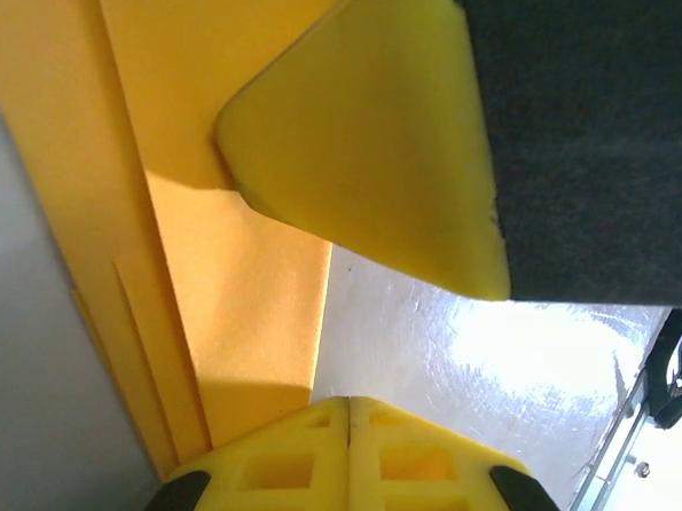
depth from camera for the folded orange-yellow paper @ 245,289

Approx. 0.074 metres

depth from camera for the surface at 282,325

Approx. 0.080 metres

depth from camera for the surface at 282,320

Approx. 0.080 metres

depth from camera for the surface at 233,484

Approx. 0.062 metres

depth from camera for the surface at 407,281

Approx. 0.103 metres

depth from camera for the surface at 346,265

Approx. 0.090 metres

